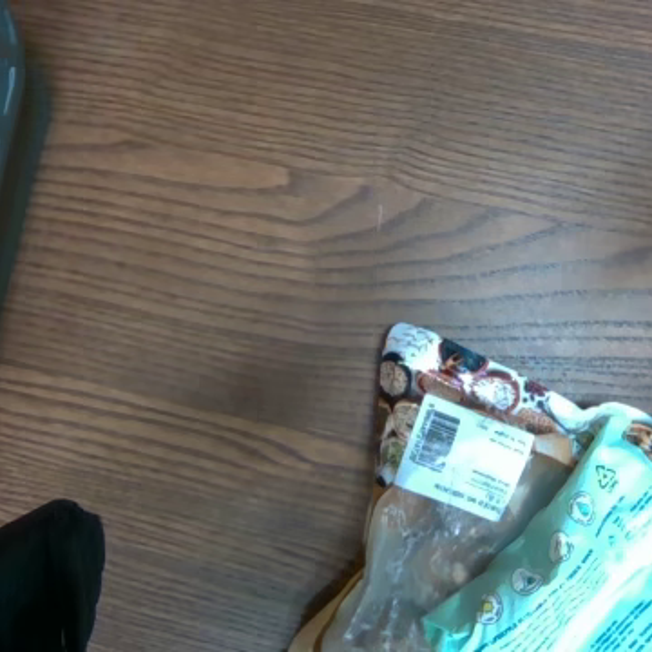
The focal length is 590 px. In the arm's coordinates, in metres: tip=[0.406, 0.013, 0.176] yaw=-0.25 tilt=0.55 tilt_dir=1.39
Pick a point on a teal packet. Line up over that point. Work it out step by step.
Teal packet: pixel (567, 594)
Going straight down, the gripper lands at: (388, 443)
Gap right in the picture ≈ 0.069 m
Gap up in the picture ≈ -0.055 m
Picture right, in the arm's axes = (cos(yaw), sin(yaw)) = (cos(-0.25), sin(-0.25)) = (0.969, -0.247)
Picture up, in the arm's axes = (-sin(yaw), cos(yaw)) = (0.247, 0.969)
Move = gap right · picture right + gap up · picture up = 0.069 · (0.969, -0.247) + (-0.055) · (0.247, 0.969) = (0.053, -0.070) m
Target = tip + move = (0.406, 0.013) + (0.053, -0.070) = (0.459, -0.057) m
Length of the move = √(0.053² + (-0.070)²) = 0.088 m
Lined up to begin with (within 0.02 m)? 0.088 ≥ 0.02, so no
